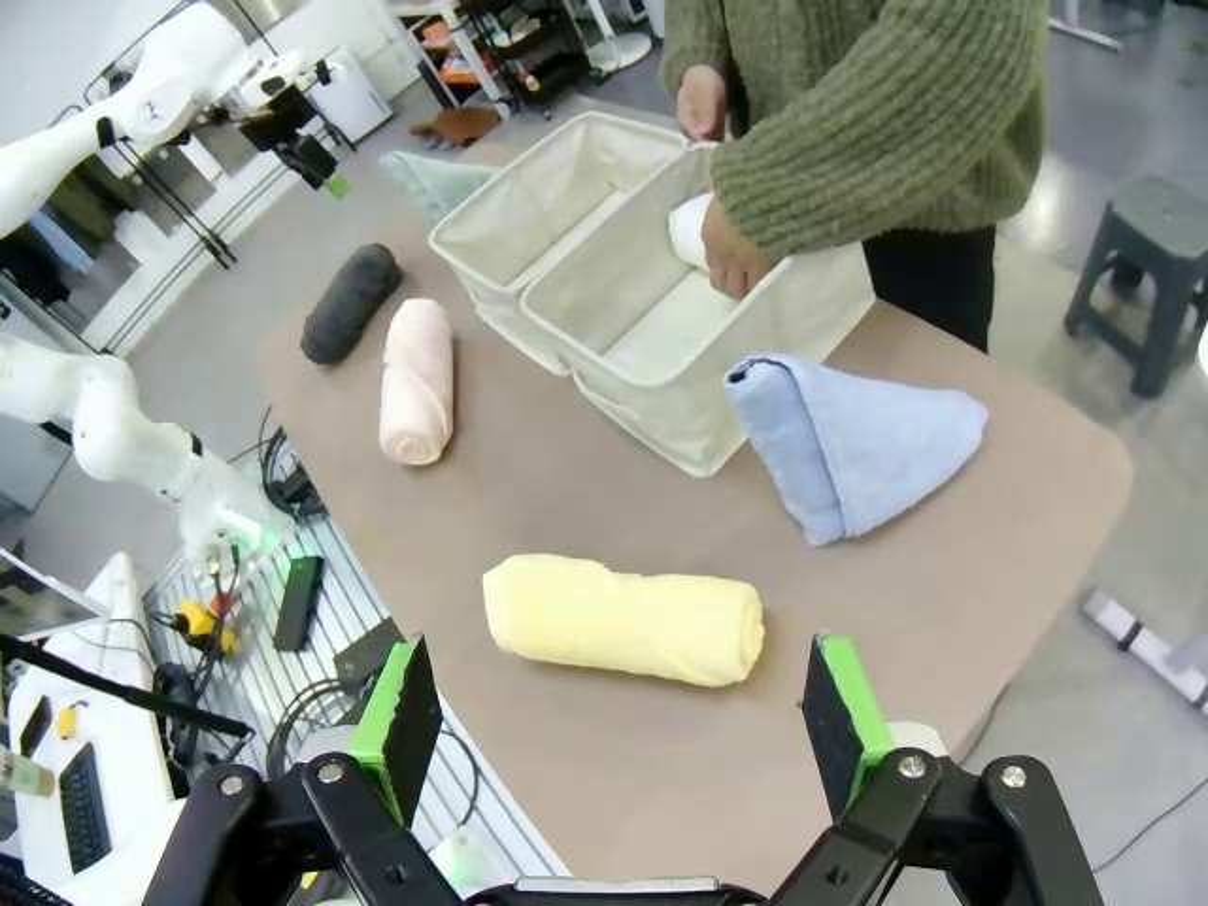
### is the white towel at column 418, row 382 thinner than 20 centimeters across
Yes

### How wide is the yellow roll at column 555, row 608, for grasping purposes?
Side to side, the width of the yellow roll at column 555, row 608 is about 7.7 centimeters.

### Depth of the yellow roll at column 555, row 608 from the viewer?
The yellow roll at column 555, row 608 has a depth from the camera of 54.2 centimeters.

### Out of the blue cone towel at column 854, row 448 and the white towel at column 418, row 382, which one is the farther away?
In this photo, of the blue cone towel at column 854, row 448 and the white towel at column 418, row 382, the more distant one is the white towel.

